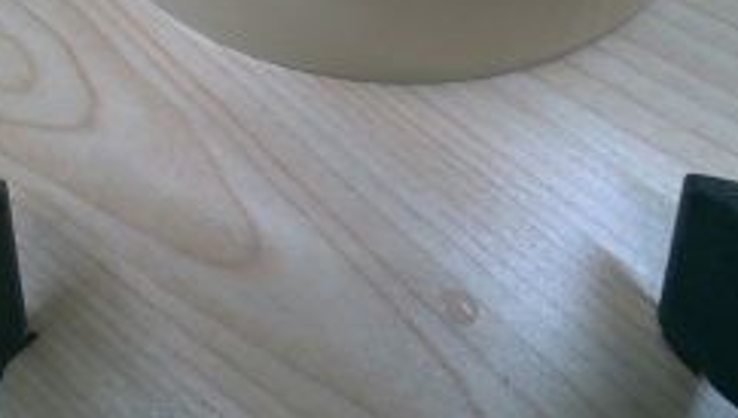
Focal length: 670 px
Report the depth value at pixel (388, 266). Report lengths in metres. 0.10
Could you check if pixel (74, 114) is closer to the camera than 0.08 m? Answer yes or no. no
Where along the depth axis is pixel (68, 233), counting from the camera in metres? 0.10
